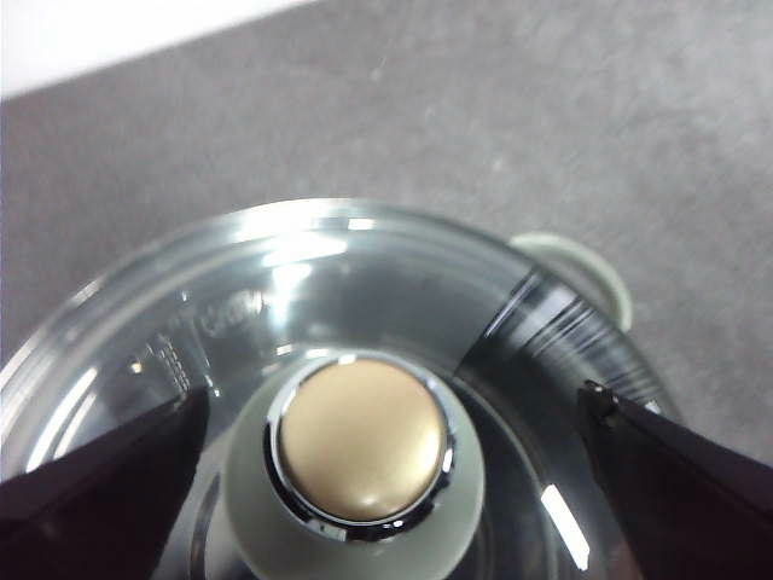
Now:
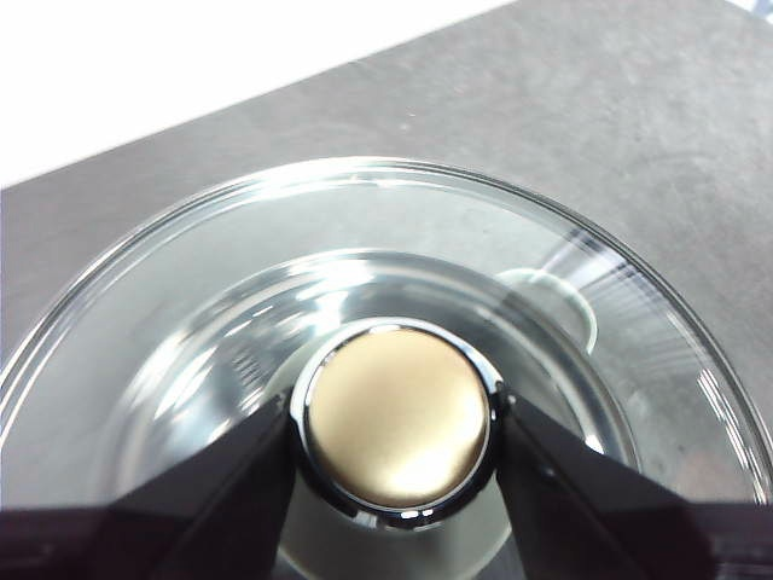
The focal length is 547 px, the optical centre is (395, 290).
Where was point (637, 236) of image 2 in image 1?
[639, 201]
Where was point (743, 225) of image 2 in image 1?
[751, 190]
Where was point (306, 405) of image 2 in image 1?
moved
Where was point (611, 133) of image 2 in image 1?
[606, 88]
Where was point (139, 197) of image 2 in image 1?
[58, 151]
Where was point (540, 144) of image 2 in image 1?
[529, 98]
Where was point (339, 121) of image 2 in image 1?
[301, 67]
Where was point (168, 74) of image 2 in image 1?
[94, 4]
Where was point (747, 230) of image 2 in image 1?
[755, 196]
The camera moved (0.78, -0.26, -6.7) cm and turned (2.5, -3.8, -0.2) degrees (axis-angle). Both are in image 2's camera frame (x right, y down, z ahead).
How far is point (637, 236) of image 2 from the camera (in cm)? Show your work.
Same point in image 1: (639, 201)
Lens distortion: small
Corrected for the turn = (639, 201) rotated by (-2.5, 3.8, 0.2) degrees = (682, 224)
Parallax in x = 682 - 637 = 45 px
Pixels from centre = 682 - 395 = 287 px
Depth = (focal length * move right - pixels from centre * move ahead) / parallax = (547 * 0.78 - 287 * (-6.7)) / 45 = (426.66 - (-1922.9)) / 45 = 2349.56 / 45 = 52.2 cm
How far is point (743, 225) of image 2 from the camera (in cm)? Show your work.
Same point in image 1: (751, 190)
Lens distortion: small
Corrected for the turn = (751, 190) rotated by (-2.5, 3.8, 0.2) degrees = (803, 212)
Parallax in x = 803 - 743 = 60 px
Pixels from centre = 803 - 395 = 408 px
Depth = (focal length * move right - pixels from centre * move ahead) / parallax = (547 * 0.78 - 408 * (-6.7)) / 60 = (426.66 - (-2733.6)) / 60 = 3160.26 / 60 = 52.7 cm
